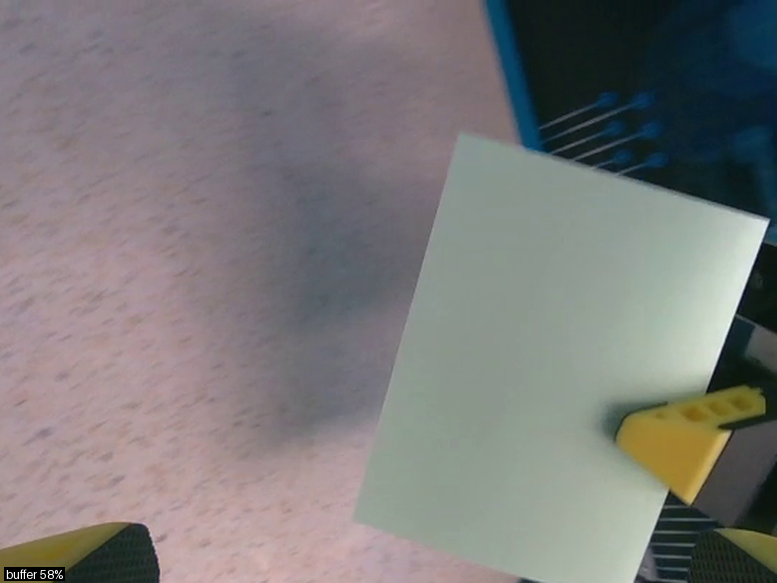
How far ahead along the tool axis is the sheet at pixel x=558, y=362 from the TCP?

The fingertips would draw even with the sheet at pixel x=558, y=362 after a forward move of 143 mm.

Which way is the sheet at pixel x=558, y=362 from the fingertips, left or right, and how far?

To line the gripper up with the sheet at pixel x=558, y=362, it needs to move 58 mm right.

